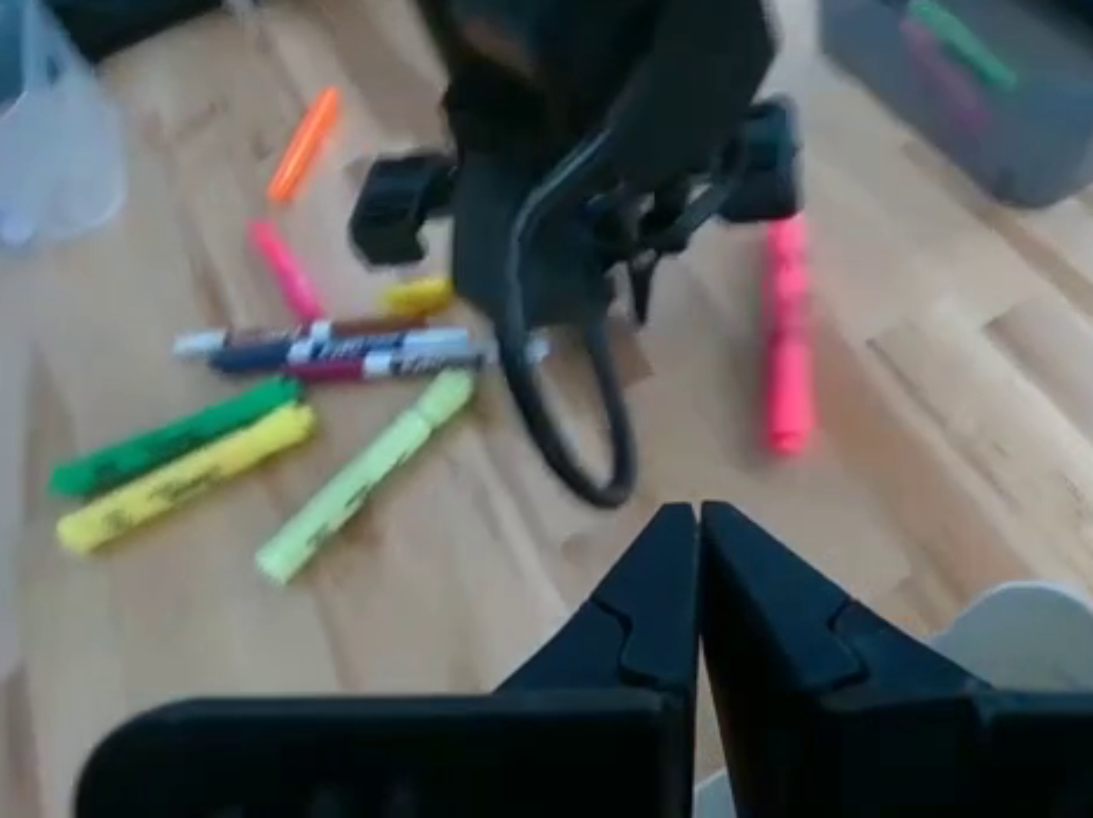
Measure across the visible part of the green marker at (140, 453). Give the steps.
Real span ≈ 12.7 cm
Edges: (50, 491), (301, 388)
Span in the image = √((301 - 50)² + (491 - 388)²) = 271 px
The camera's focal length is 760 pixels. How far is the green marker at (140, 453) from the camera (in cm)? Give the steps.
Distance from the camera = focal length · real span / span in the image = 760 · 12.7 / 271 = 35.6 cm
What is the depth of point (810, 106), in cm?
42.6
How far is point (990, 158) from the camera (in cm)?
36.2
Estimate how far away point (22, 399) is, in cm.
40.4
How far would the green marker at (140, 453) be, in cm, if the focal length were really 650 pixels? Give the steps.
Distance from the camera = focal length · real span / span in the image = 650 · 12.7 / 271 = 30.5 cm
